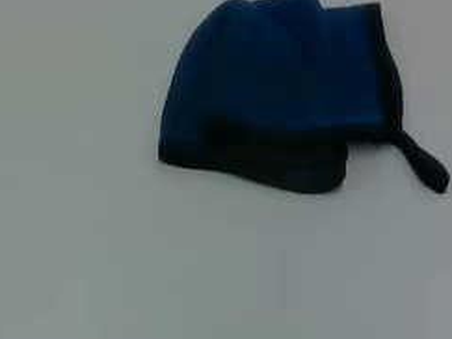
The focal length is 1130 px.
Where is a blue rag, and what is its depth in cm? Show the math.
Position in the image: (283, 79)
Edge pixels: (170, 93), (400, 93)
Span in the image = 400 − 170 = 230 px
Physical span ≈ 12.5 cm
Depth = focal length × physical span / span in the image = 1130 × 12.5 / 230 = 61.4 cm
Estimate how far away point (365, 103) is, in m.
0.604
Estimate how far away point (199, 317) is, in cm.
55.3
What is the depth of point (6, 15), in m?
0.667
